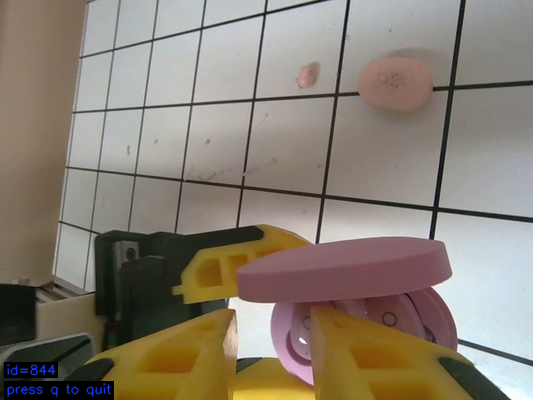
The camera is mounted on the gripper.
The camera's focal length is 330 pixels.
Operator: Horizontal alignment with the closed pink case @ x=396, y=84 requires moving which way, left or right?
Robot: Right
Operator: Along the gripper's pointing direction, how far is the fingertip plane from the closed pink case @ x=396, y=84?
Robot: 0.213 m
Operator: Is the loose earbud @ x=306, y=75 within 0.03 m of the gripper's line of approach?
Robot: No
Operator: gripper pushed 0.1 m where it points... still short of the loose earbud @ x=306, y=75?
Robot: Yes
